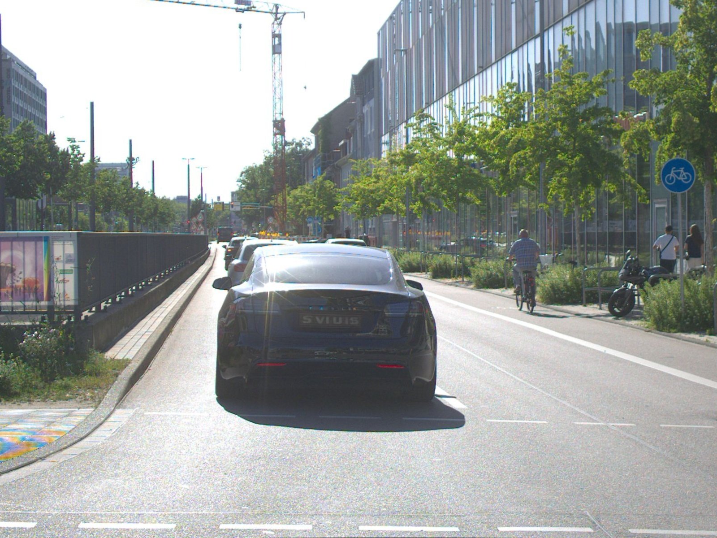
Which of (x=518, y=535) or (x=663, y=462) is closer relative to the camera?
(x=518, y=535)

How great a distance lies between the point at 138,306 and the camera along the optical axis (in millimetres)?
21944

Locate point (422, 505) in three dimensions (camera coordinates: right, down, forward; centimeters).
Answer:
(36, 133, 868)

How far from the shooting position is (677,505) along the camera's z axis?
8.89 meters

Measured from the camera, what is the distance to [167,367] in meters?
18.0

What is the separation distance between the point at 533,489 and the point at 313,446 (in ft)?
7.58

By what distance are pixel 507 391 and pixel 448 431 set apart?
3685mm

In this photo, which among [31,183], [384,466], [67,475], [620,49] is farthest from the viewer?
[31,183]

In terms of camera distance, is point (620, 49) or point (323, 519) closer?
point (323, 519)

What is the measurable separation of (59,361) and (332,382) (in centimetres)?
373

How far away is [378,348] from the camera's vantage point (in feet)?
41.7

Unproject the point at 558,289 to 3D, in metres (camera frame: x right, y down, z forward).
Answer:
(4.75, 0.48, 36.42)

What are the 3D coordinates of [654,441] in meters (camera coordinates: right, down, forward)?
(2.32, 1.34, 11.99)

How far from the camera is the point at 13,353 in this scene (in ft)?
51.8

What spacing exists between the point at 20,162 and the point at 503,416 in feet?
145

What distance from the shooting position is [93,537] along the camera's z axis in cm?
768

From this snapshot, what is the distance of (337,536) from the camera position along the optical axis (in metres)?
7.82

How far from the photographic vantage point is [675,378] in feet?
59.4

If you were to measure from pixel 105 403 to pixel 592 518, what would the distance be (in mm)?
6420

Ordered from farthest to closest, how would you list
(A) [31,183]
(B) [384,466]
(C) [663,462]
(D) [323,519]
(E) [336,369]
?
(A) [31,183] > (E) [336,369] > (C) [663,462] > (B) [384,466] > (D) [323,519]

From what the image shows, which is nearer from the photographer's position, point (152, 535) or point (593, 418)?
point (152, 535)

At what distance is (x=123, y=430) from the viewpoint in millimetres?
11707

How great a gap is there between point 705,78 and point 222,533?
66.7 feet
